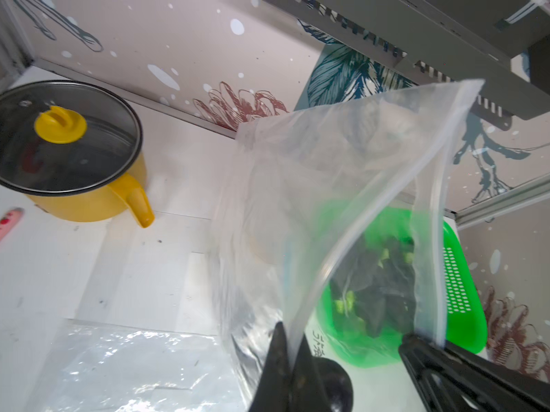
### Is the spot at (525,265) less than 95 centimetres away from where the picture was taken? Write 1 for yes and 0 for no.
1

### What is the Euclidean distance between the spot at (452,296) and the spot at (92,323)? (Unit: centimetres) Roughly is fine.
67 centimetres

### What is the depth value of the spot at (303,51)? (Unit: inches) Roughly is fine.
16 inches

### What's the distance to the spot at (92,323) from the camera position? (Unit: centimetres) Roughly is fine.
35 centimetres

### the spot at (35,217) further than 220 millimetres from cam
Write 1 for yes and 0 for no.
1

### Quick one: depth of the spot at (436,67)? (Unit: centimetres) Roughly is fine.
24 centimetres

